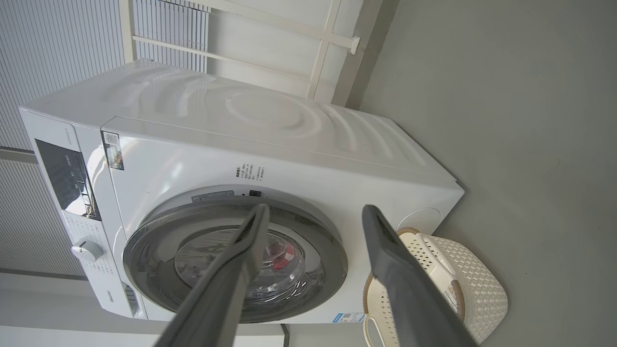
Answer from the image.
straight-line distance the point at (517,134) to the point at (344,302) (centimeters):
61
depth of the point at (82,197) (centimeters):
41
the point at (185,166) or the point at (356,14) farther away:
point at (356,14)
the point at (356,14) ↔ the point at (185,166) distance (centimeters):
107
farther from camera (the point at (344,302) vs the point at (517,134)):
point at (344,302)
